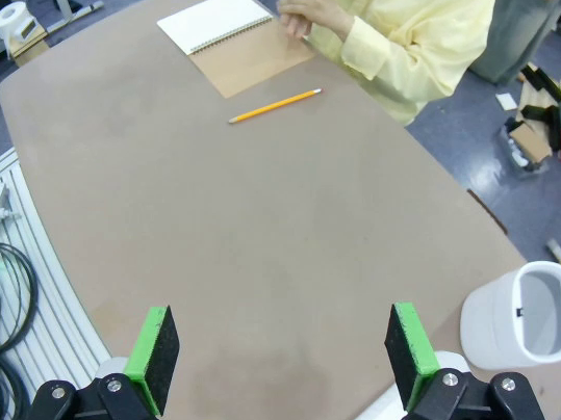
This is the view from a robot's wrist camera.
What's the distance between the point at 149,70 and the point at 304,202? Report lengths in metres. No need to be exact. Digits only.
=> 0.39
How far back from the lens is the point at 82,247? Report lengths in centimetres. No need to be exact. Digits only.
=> 51
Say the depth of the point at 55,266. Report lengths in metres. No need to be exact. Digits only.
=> 0.63
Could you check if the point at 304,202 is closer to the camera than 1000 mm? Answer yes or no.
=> yes
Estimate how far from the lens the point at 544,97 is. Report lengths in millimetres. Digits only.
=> 2004
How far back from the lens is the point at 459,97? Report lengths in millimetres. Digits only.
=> 1929
